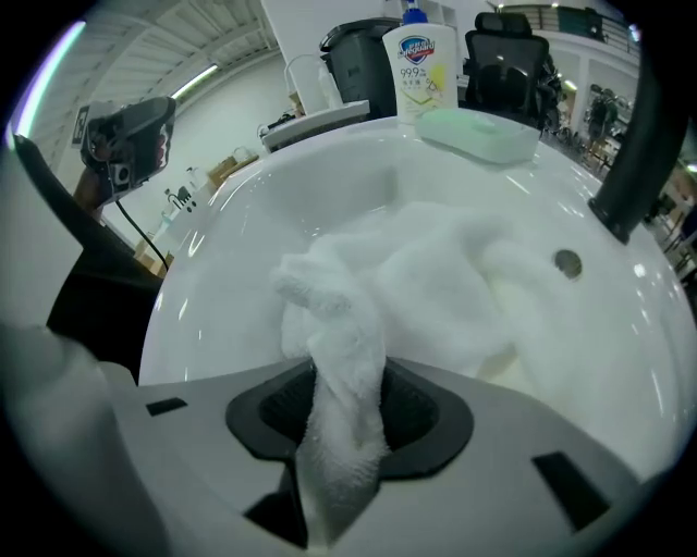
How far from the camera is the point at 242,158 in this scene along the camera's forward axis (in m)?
3.49

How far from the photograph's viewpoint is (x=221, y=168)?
3.15 m

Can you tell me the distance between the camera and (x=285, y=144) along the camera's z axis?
56.7 centimetres
